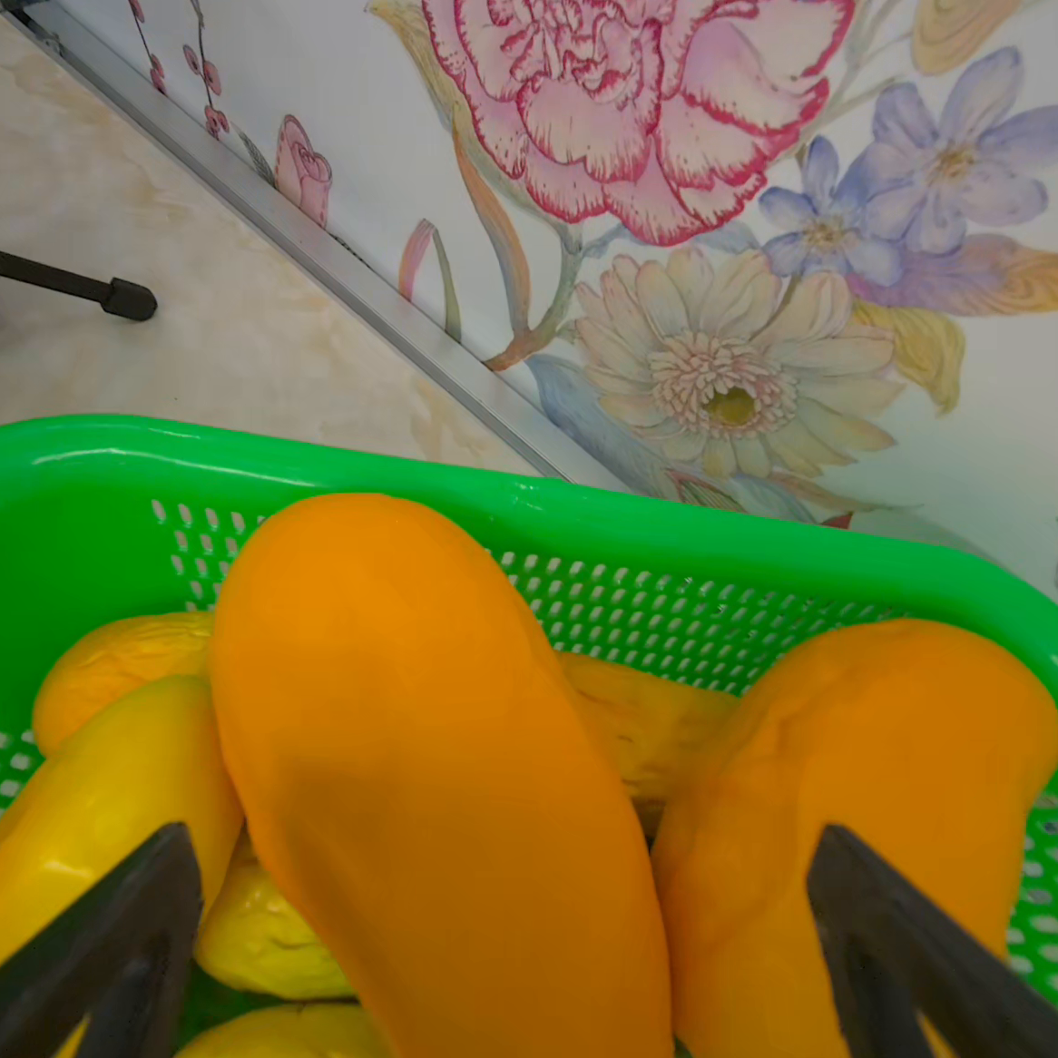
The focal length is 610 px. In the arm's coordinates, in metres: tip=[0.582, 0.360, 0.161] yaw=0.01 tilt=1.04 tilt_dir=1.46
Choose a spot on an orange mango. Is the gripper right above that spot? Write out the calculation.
Orange mango: pixel (416, 754)
Going straight down, the gripper lands at: (485, 882)
Error right in the picture ≈ -0.016 m
Error up in the picture ≈ 0.020 m
Picture right, in the arm's axes = (cos(yaw), sin(yaw)) = (cos(0.01), sin(0.01)) = (1.000, 0.010)
Picture up, in the arm's axes = (-sin(yaw), cos(yaw)) = (-0.010, 1.000)
Move = error right × picture right + error up × picture up = -0.016 × (1.000, 0.010) + 0.020 × (-0.010, 1.000) = (-0.016, 0.020) m
Target = tip + move = (0.582, 0.360) + (-0.016, 0.020) = (0.566, 0.380) m
Distance to move = √((-0.016)² + 0.020²) = 0.026 m
Lined up (within 0.02 m)? 0.026 ≥ 0.02, so no
